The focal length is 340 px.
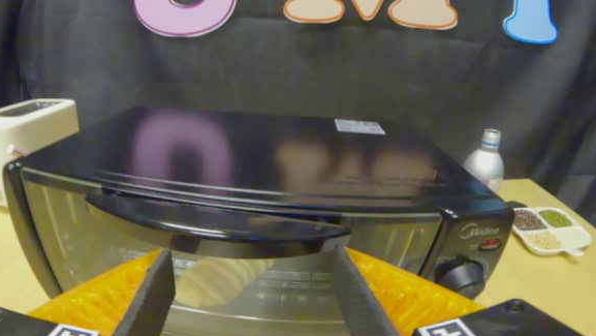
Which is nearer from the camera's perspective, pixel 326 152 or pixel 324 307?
pixel 324 307

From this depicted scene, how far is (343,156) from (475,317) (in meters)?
0.178

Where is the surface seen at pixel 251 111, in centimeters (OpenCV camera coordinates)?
(-9.5, -13.3, 67.9)

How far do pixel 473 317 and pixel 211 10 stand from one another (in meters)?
0.700

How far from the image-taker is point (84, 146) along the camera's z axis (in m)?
0.217

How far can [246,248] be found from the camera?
0.143m

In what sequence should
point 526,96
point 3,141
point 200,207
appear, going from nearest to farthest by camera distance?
point 200,207 < point 3,141 < point 526,96

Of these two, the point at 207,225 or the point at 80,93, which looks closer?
the point at 207,225

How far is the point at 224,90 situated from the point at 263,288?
55.8 centimetres

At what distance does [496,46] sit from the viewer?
587mm

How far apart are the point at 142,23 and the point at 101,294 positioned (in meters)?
0.713

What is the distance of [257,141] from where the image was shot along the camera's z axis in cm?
26.6

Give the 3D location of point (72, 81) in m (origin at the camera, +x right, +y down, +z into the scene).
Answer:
(-0.549, -0.228, 0.669)

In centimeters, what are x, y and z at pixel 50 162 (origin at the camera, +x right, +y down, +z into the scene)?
(-16.2, 0.2, 18.0)

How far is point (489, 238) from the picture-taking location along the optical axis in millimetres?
180

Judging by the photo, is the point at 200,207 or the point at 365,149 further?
the point at 365,149

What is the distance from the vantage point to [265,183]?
194 mm

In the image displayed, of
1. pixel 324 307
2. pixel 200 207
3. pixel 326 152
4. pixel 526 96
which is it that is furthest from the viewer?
pixel 526 96

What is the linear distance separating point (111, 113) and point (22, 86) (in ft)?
1.051

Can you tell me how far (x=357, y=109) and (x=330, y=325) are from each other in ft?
1.730

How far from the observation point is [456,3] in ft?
1.836

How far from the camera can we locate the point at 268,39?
617mm

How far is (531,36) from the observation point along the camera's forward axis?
56.4cm
